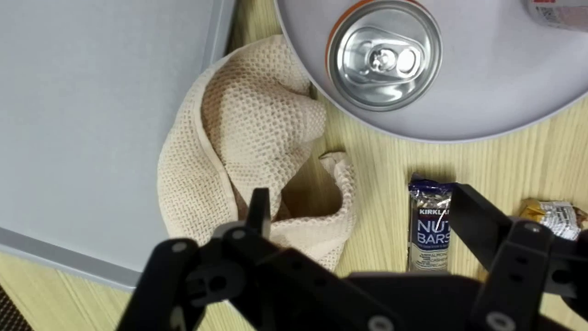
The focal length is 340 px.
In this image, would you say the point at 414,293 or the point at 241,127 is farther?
the point at 241,127

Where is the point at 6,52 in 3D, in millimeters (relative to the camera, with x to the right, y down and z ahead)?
(-255, -96, 294)

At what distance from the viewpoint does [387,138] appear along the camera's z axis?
0.291 metres

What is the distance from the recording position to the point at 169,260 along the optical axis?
0.098 m

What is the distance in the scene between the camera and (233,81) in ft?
0.844

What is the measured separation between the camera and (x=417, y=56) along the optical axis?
160mm

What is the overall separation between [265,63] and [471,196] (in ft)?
0.609

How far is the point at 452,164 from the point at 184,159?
23.1cm

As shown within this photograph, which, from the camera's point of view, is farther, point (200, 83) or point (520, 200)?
point (520, 200)

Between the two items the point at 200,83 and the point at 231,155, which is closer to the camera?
the point at 200,83

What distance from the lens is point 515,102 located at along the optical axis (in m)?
0.259

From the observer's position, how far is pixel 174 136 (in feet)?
0.860

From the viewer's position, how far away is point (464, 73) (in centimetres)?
25.7

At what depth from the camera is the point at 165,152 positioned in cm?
27.4

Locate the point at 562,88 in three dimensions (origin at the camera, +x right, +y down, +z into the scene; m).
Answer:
(0.197, -0.054, 0.249)

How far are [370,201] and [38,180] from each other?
1.130 feet

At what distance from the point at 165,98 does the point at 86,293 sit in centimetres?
30.2

